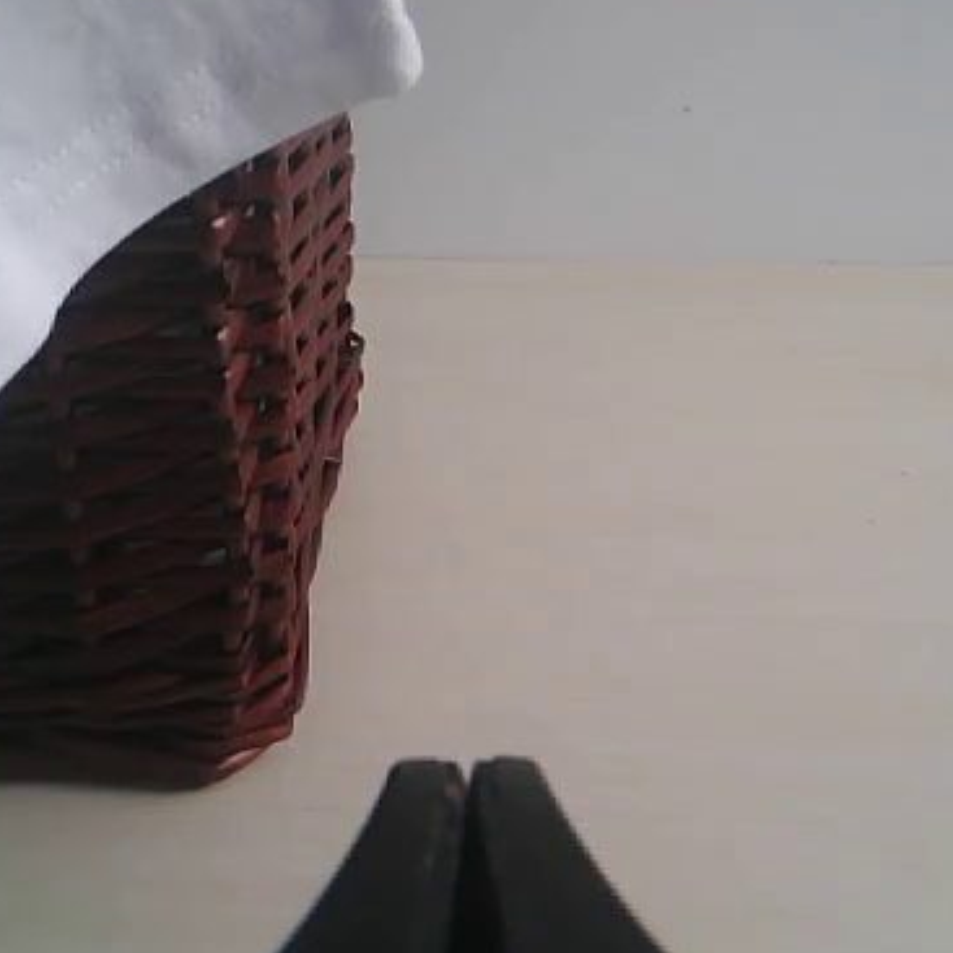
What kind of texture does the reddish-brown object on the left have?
A woven, wicker-like texture

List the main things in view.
Woven basket, white cloth, pale surface, greyish-white background, dark gripper fingers

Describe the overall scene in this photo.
A dark reddish-brown woven basket with white fabric over its top sits at the left on a pale, light-coloured surface. A plain greyish-white area lies behind it. The dark tips of a gripper are visible at the bottom, and the right side is mostly empty.

Compute the distance along the gripper's forward axis from the finger tips to the basket at pixel (128,572). Use cm.
19.2 centimeters

With respect to the gripper, is the basket at pixel (128,572) located on the left or on the right?
left

